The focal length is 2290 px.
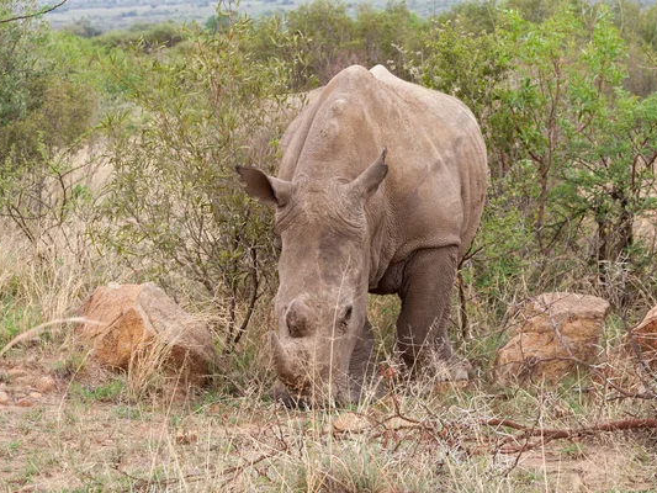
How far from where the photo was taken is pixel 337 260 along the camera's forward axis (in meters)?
12.2

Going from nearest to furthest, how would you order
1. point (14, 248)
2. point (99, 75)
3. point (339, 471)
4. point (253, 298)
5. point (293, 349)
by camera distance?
point (339, 471)
point (293, 349)
point (253, 298)
point (14, 248)
point (99, 75)

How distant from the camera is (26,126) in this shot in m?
23.5

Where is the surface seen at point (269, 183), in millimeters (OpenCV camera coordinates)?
(-317, -340, 12251)

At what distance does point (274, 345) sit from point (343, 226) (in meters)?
1.14

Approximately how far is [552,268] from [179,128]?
4.04m

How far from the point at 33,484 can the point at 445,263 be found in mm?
4302

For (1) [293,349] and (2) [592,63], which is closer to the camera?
(1) [293,349]

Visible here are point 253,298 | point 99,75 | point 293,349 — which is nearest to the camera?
point 293,349

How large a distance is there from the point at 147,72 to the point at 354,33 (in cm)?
2791

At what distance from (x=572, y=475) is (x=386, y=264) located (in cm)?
379

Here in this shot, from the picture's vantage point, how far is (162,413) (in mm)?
12861

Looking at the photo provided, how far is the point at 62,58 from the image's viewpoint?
34914mm

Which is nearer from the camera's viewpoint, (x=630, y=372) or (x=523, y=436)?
(x=523, y=436)

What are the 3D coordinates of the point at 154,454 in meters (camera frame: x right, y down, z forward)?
(-0.79, 0.95, 10.45)

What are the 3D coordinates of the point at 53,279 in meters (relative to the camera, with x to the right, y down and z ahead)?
(-2.04, 0.24, 17.00)

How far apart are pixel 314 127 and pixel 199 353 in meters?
1.64

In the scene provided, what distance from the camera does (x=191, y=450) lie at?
36.2 ft

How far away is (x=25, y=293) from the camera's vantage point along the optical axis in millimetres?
16801

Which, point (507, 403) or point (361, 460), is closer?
point (361, 460)

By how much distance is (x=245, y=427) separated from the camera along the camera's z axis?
39.6ft

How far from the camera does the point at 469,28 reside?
4262 cm

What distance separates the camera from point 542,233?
18747 millimetres
